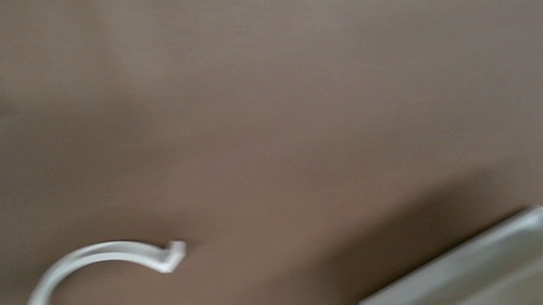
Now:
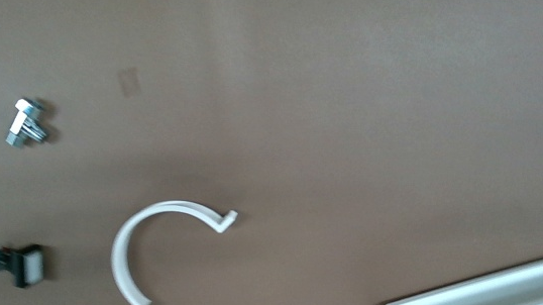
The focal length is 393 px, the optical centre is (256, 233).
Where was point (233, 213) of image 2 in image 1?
[179, 245]
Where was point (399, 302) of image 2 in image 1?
[375, 294]
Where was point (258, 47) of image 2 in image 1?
[168, 26]
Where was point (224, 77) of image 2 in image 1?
[129, 73]
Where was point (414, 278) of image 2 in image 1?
[387, 265]
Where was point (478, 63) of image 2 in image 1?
[432, 17]
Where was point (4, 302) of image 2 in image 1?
out of view
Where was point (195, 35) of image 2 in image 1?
[74, 18]
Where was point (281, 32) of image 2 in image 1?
[195, 2]
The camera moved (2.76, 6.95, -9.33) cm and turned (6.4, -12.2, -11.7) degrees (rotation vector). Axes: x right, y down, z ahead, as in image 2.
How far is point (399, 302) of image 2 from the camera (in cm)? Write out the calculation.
Match in image 1: (375, 294)
Lens distortion: small
Without the rotation = (375, 294) rotated by (-6.4, 12.2, 11.7) degrees = (457, 383)
Shift in y = 383 - 302 = 81 px
Pixels from centre = 383 - 233 = 150 px
Depth = (focal length * move down - pixels from centre * move ahead) / shift = (393 * 6.95 - 150 * (-9.33)) / 81 = (2731.35 - (-1399.5)) / 81 = 4130.85 / 81 = 51.0 cm
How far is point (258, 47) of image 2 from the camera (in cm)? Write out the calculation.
Match in image 1: (168, 26)
Lens distortion: small
Without the rotation = (168, 26) rotated by (-6.4, 12.2, 11.7) degrees = (291, 77)
Shift in x = 291 - 258 = 33 px
Pixels from centre = 291 - 256 = 35 px
Depth = (focal length * move right - pixels from centre * move ahead) / shift = (393 * 2.76 - 35 * (-9.33)) / 33 = (1084.68 - (-326.55)) / 33 = 1411.23 / 33 = 42.8 cm
